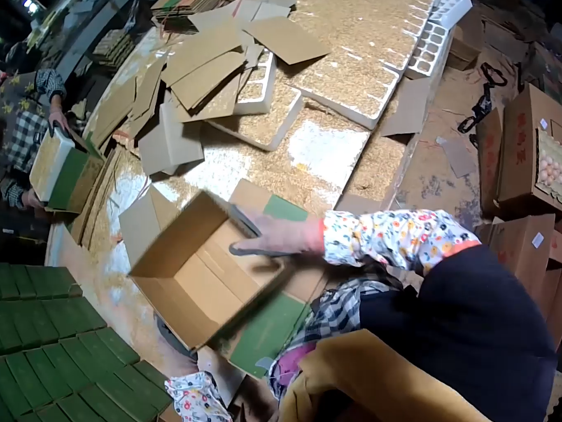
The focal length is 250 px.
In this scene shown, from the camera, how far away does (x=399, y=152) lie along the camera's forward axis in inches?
29.02

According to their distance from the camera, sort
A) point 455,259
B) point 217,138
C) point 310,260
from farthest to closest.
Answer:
point 217,138 → point 310,260 → point 455,259

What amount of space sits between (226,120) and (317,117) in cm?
25.3

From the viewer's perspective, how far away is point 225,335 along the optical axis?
55.6 centimetres

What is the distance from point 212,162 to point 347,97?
42.3 centimetres

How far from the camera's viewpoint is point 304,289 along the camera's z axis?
54.1 centimetres

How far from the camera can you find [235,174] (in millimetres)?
703

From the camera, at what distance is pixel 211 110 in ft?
1.843

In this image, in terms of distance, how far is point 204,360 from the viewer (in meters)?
0.652

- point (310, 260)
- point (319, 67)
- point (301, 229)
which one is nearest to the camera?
point (301, 229)

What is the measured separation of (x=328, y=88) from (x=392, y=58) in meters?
0.223

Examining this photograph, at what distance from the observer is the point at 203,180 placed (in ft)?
2.350

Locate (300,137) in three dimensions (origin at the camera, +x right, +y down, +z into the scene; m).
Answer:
(0.050, -0.203, 0.677)

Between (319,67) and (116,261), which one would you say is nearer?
(319,67)

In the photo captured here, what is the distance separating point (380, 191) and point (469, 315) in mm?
630

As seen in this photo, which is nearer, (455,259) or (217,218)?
(455,259)

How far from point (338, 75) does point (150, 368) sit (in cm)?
109.2

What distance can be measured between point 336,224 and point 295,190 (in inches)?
12.66

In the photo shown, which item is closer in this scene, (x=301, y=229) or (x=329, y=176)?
(x=301, y=229)

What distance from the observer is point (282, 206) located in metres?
0.574

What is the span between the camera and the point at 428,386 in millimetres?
116

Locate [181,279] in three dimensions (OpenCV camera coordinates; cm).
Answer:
(-24.7, 16.4, 56.7)

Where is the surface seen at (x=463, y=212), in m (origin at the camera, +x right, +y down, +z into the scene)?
(1.070, 0.009, 1.212)
